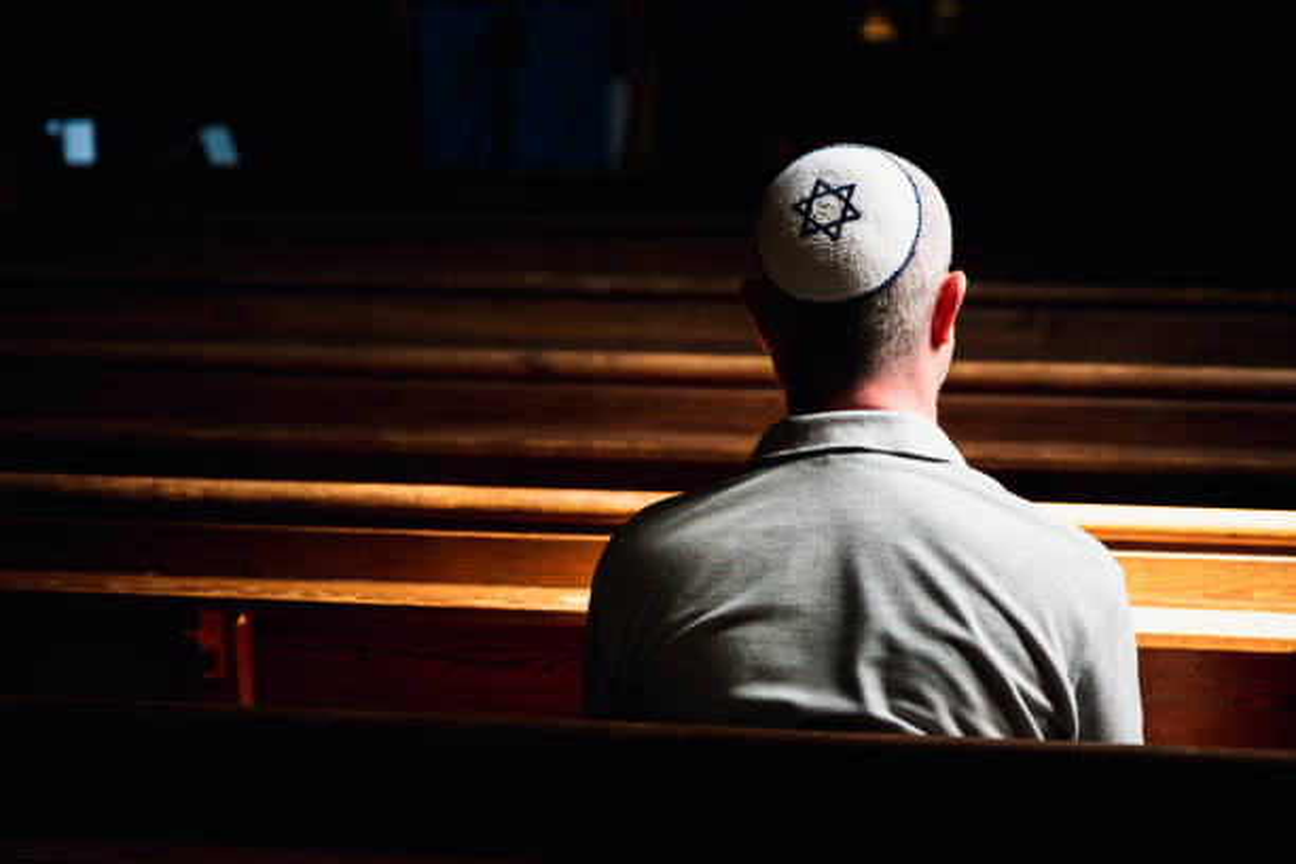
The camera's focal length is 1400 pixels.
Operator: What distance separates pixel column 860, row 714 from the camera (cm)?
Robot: 114.1
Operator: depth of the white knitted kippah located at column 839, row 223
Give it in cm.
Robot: 127.0
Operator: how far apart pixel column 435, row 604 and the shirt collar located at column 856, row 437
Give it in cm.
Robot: 68.8
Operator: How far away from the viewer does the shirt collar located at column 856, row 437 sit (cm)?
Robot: 123.7
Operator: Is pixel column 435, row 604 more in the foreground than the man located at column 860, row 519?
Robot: No.
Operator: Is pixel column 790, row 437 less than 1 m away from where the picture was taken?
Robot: No.
